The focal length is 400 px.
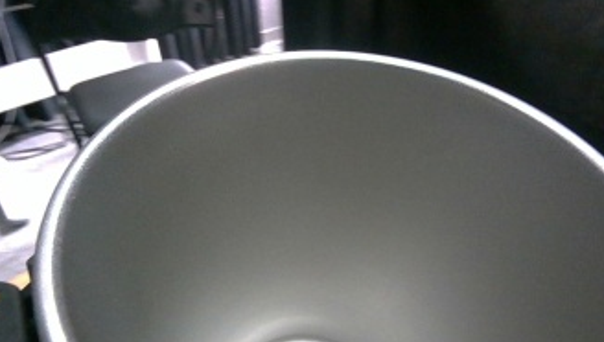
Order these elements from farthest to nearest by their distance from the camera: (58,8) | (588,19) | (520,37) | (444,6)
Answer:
1. (444,6)
2. (520,37)
3. (588,19)
4. (58,8)

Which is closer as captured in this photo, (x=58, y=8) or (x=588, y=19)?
(x=58, y=8)

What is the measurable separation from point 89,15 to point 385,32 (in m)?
1.02

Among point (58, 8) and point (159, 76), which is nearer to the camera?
point (58, 8)

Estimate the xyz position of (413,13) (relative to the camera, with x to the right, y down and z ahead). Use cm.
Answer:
(37.7, -53.4, 139.3)

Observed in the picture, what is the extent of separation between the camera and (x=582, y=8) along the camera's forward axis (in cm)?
101.8

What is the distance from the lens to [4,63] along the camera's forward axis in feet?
5.36

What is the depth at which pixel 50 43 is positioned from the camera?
2.688ft

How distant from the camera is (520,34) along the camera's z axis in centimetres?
115.0

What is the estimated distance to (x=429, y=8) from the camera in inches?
52.79

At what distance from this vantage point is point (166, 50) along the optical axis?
6.740 feet

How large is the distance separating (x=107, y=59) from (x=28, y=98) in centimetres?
33.3

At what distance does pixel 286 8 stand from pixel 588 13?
35.19 inches

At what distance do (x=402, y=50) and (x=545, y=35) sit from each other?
48.0cm

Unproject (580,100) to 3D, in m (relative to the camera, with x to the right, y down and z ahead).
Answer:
(0.739, -0.187, 1.087)

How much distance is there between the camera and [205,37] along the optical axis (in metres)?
2.19

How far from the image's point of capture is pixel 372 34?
1553 millimetres

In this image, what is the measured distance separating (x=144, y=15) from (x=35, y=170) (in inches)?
40.44

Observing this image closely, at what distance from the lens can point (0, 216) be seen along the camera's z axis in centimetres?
137.3

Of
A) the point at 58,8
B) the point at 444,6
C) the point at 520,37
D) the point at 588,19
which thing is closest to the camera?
the point at 58,8

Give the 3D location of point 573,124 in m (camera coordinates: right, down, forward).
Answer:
(0.743, -0.128, 1.118)

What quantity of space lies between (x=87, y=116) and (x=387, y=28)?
1.06 meters
